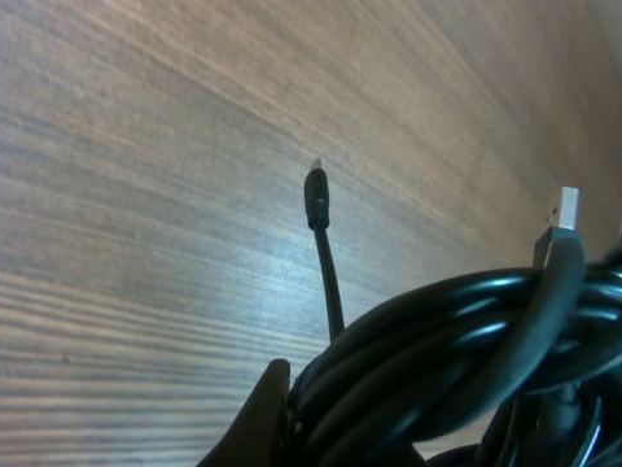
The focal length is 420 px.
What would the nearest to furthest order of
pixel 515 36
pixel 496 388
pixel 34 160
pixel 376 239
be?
pixel 496 388
pixel 34 160
pixel 376 239
pixel 515 36

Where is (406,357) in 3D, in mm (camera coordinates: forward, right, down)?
(77, 18, 23)

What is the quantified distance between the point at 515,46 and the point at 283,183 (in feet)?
1.124

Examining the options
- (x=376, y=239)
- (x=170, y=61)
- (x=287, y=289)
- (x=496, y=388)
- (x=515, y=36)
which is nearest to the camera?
(x=496, y=388)

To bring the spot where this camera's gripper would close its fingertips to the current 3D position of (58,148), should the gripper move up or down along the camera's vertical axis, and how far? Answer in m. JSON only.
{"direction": "up", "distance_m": 0.073}

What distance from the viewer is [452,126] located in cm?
39.3

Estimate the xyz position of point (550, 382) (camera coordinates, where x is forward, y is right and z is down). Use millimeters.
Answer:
(75, 44, 27)

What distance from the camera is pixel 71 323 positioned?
205 mm

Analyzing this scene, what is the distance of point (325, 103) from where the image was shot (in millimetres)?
291

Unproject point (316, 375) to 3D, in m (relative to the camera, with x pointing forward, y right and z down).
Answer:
(0.085, 0.001, 0.029)

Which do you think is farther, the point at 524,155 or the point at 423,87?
the point at 524,155

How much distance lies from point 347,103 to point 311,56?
0.043 meters

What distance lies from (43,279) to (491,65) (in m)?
0.429

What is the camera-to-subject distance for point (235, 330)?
0.266 meters

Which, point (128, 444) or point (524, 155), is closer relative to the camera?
point (128, 444)

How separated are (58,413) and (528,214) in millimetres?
521

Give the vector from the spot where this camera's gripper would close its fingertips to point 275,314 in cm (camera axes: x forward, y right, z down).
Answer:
(19.0, -2.5, 2.1)

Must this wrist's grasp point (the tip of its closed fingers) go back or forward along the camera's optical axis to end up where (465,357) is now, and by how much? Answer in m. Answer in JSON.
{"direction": "back", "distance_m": 0.020}

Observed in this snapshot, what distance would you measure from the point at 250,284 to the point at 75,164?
12.1 cm

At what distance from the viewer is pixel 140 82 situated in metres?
0.212

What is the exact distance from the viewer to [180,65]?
223 millimetres

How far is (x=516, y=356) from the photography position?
0.235ft

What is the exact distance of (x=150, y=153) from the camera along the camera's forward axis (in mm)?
220

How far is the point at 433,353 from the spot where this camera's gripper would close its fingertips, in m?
0.031

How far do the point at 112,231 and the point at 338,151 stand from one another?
0.162 m

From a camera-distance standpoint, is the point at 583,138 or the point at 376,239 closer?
the point at 376,239

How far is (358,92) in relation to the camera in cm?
30.9
